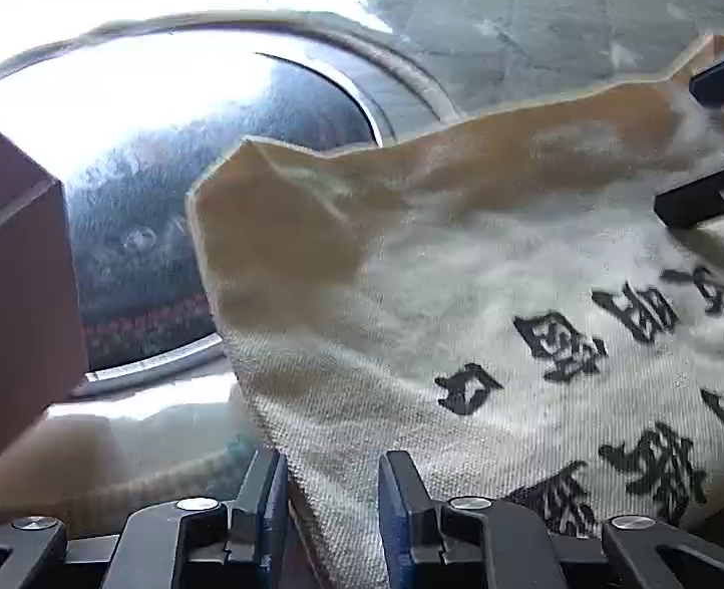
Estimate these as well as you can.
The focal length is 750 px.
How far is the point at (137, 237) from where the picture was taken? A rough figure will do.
About 26cm.
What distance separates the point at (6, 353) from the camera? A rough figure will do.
About 16cm.
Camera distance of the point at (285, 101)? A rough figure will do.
About 33cm.
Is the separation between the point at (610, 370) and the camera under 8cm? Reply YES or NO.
NO.
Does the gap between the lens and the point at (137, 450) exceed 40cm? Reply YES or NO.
NO.
